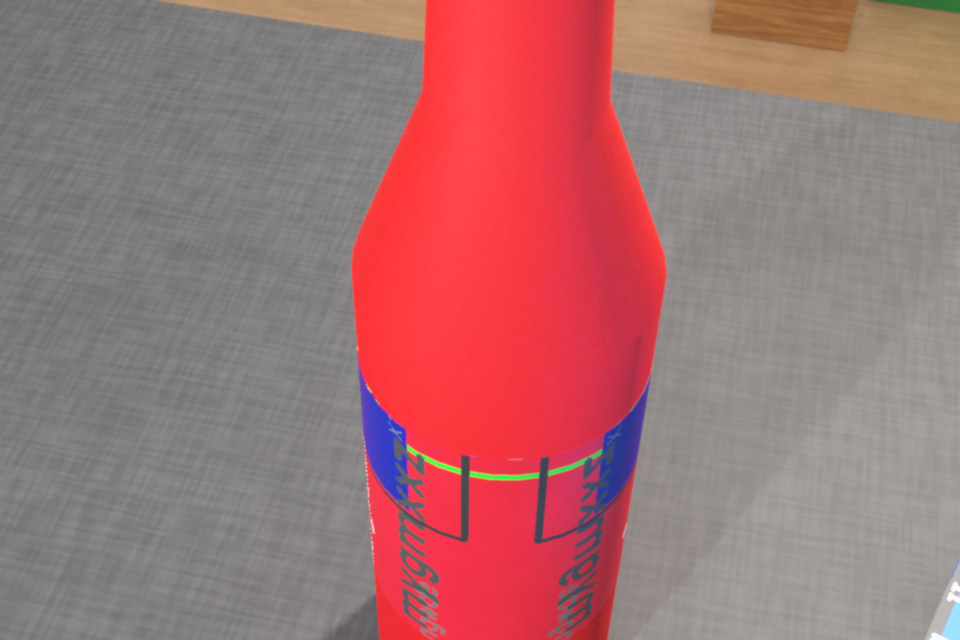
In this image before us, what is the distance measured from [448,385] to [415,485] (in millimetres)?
37

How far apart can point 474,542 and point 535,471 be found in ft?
0.089

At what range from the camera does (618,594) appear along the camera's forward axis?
0.378 m

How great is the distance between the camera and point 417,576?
0.306 meters

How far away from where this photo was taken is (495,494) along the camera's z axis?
273mm

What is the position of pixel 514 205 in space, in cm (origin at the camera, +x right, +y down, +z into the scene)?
(0.6, -1.9, 23.2)

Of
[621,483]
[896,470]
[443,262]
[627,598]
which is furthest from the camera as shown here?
[896,470]

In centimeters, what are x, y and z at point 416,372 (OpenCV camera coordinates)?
(-1.1, 0.9, 25.4)

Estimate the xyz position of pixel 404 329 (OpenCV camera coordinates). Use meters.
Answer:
(-0.013, 0.002, 0.250)

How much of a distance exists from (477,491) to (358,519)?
126 millimetres

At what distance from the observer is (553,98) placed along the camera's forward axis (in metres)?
0.220

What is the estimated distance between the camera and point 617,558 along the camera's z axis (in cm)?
32.1

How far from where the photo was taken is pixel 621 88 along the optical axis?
52.3 centimetres

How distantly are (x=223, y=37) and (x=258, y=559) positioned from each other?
23.7 centimetres

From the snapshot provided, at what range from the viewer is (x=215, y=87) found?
51.9cm

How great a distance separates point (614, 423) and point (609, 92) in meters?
0.068

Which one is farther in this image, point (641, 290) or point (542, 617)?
point (542, 617)

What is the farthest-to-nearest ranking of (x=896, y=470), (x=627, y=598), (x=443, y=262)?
1. (x=896, y=470)
2. (x=627, y=598)
3. (x=443, y=262)

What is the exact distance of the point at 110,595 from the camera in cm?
37.5

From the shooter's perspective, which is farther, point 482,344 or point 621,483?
point 621,483

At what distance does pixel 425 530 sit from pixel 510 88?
109 mm

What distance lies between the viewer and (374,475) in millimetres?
297

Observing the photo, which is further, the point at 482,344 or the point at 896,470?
the point at 896,470
